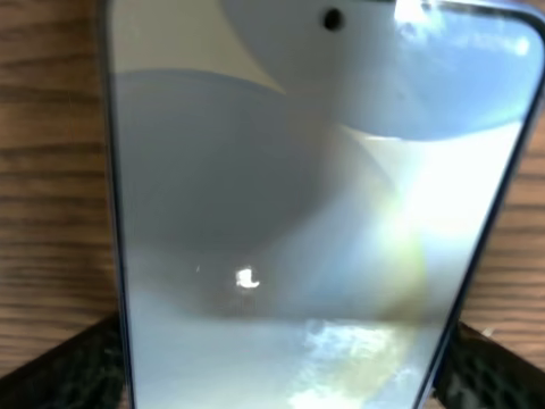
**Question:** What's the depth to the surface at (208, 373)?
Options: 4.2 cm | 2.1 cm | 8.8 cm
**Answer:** 8.8 cm

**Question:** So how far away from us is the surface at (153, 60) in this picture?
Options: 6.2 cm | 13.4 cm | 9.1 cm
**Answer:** 6.2 cm

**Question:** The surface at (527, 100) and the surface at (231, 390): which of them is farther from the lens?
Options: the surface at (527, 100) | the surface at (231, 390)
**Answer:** the surface at (231, 390)

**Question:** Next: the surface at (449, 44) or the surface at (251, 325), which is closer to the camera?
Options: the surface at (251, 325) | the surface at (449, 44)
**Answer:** the surface at (449, 44)

